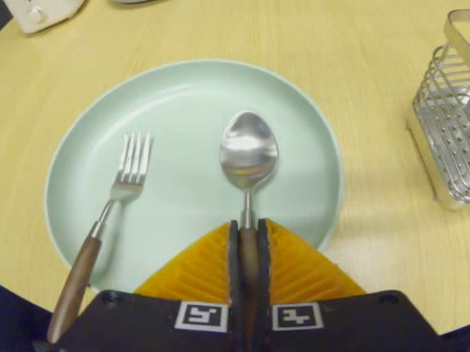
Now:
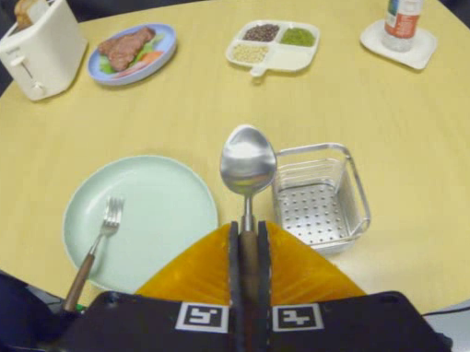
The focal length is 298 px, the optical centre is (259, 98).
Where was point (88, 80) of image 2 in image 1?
[100, 1]
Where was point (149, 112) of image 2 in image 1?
[187, 26]
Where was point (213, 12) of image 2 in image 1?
out of view
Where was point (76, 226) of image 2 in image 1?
[69, 185]
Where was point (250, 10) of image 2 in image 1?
out of view
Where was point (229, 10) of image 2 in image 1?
out of view
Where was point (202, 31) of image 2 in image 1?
out of view
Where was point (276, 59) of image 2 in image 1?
out of view
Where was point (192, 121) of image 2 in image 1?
[251, 30]
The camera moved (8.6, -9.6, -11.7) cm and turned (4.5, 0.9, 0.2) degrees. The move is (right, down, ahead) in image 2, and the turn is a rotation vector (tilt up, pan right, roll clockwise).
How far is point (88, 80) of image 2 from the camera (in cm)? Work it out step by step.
Match in image 1: (100, 1)
Lens distortion: too large to triangulate
Estimated depth ~ 54.4 cm
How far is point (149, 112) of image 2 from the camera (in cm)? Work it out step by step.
Match in image 1: (187, 26)
Lens distortion: too large to triangulate
Estimated depth ~ 45.2 cm
